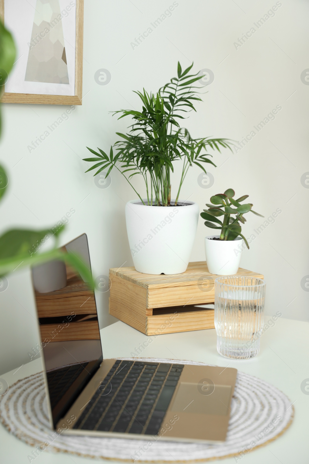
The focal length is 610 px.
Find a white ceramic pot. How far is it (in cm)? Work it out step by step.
Pixel: (160, 236)
Edge pixels: (155, 273), (172, 200)
Size in the image = sqrt((172 - 155)^2 + (273 - 200)^2) = 75 px
Actual size ≈ 12.5 cm
Distance from the camera = focal length * actual size / size in the image = 610 * 12.5 / 75 = 101.7 cm
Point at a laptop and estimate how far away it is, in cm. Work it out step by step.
Pixel: (117, 380)
Edge pixels: (34, 289), (221, 442)
Size in the image = sqrt((221 - 34)^2 + (442 - 289)^2) = 242 px
Actual size ≈ 29.3 cm
Distance from the camera = focal length * actual size / size in the image = 610 * 29.3 / 242 = 73.9 cm
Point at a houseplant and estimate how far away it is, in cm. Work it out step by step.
Pixel: (157, 171)
Edge pixels: (155, 272), (179, 64)
Size in the image = sqrt((179 - 155)^2 + (272 - 64)^2) = 209 px
Actual size ≈ 35.2 cm
Distance from the camera = focal length * actual size / size in the image = 610 * 35.2 / 209 = 102.7 cm
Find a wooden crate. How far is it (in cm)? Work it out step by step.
Pixel: (165, 298)
Edge pixels: (109, 301), (262, 278)
Size in the image = sqrt((262 - 109)^2 + (301 - 278)^2) = 155 px
Actual size ≈ 25.5 cm
Distance from the camera = focal length * actual size / size in the image = 610 * 25.5 / 155 = 100.4 cm
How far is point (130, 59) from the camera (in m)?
1.124
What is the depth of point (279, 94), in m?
1.374
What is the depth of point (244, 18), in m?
1.302
